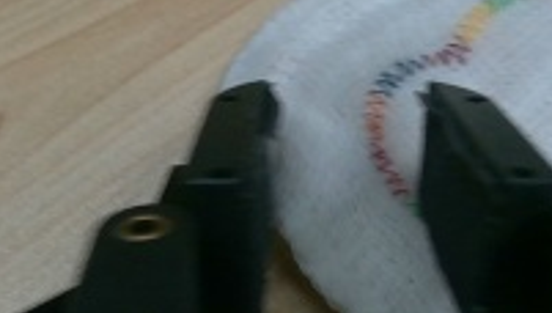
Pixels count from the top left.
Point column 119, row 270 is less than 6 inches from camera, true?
yes
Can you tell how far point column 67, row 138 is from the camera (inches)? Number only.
4.5
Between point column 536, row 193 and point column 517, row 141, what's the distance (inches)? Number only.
0.4
